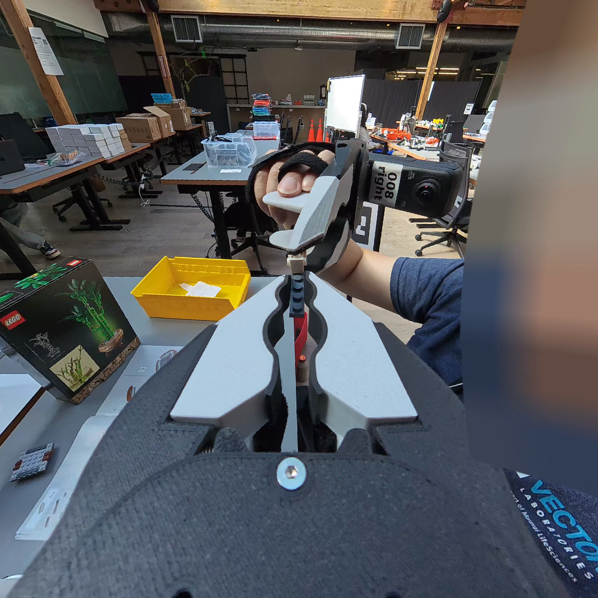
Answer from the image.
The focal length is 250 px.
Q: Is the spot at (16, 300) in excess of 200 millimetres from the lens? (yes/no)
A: Yes.
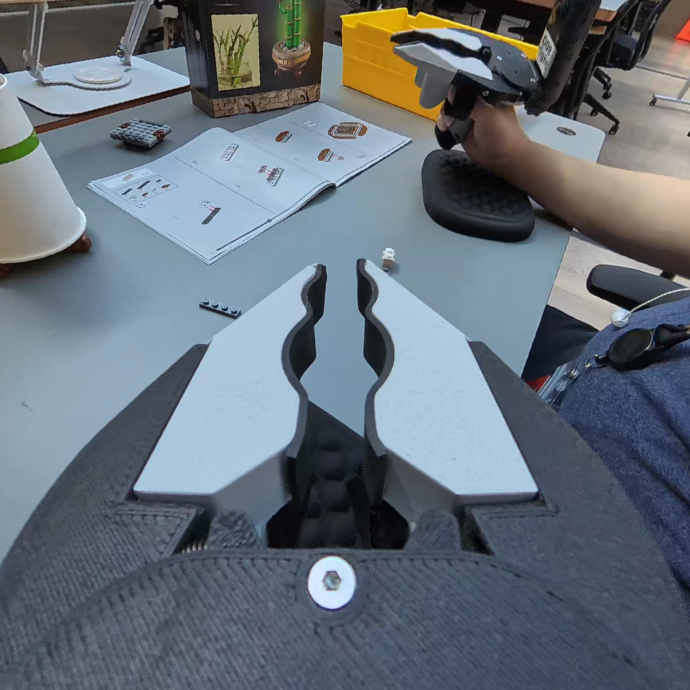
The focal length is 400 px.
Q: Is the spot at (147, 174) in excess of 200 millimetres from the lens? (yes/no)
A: Yes.
